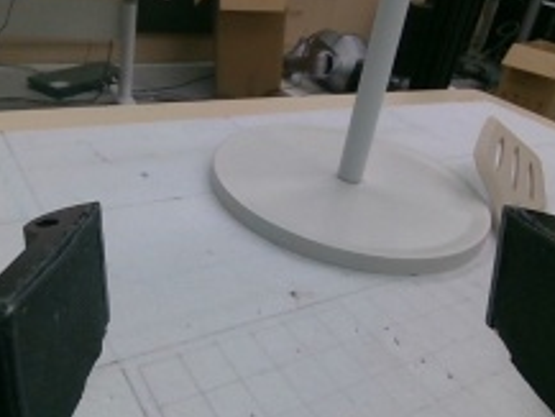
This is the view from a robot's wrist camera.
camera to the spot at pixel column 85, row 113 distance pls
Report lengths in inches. 18.7
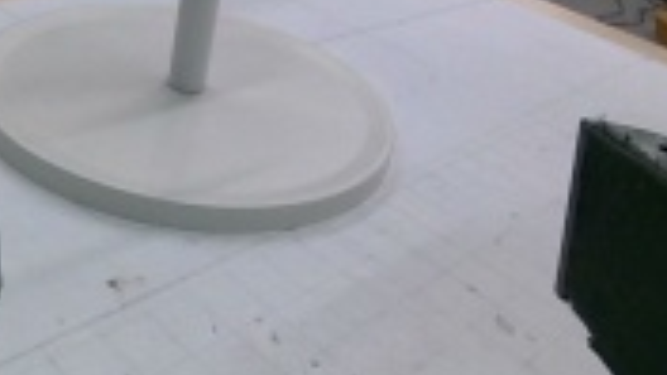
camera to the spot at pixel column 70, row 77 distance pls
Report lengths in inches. 15.0
